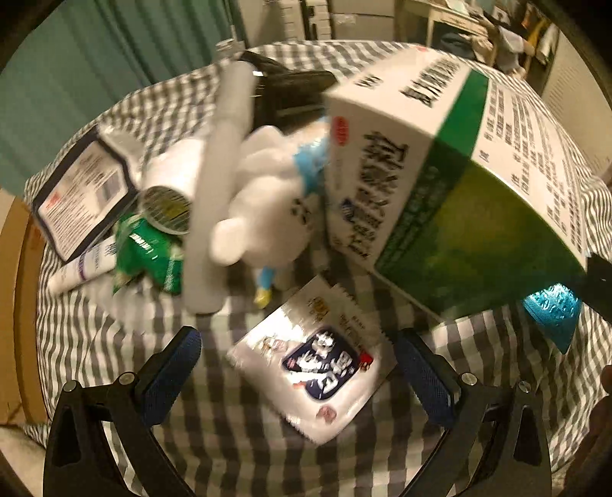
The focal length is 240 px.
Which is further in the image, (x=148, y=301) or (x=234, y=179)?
(x=148, y=301)

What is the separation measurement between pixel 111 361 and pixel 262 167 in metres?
0.174

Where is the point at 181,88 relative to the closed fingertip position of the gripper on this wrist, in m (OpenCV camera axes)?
(-0.142, -0.248, 0.075)

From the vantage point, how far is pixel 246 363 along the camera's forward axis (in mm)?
116

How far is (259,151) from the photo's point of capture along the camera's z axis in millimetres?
103

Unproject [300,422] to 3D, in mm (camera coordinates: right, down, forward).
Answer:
(2, 81, 99)

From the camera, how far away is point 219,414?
4.23 inches

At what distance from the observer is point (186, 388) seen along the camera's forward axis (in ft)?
0.375

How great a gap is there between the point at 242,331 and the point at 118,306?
0.108 metres

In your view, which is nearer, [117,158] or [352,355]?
[352,355]

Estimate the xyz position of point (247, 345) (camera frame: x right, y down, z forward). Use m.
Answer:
(-0.027, 0.045, 0.118)

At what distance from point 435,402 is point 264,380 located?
3.26 inches

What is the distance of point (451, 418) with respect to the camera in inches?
2.01

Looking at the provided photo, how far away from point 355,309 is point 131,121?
332mm

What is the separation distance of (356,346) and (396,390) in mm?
33

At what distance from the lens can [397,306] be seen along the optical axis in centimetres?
11.7

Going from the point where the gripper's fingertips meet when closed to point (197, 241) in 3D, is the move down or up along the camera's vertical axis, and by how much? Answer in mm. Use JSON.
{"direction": "up", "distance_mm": 44}

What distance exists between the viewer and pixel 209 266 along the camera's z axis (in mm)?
111

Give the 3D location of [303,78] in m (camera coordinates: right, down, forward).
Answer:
(0.004, -0.127, 0.127)

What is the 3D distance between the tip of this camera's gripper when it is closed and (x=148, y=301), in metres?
0.102

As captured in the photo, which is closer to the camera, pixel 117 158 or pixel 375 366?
pixel 375 366

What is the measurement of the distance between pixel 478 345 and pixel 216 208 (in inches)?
6.33

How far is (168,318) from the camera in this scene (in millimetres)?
131

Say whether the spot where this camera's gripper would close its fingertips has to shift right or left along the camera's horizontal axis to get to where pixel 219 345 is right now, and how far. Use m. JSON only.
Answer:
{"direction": "left", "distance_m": 0.044}

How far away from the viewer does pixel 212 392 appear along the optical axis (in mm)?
113
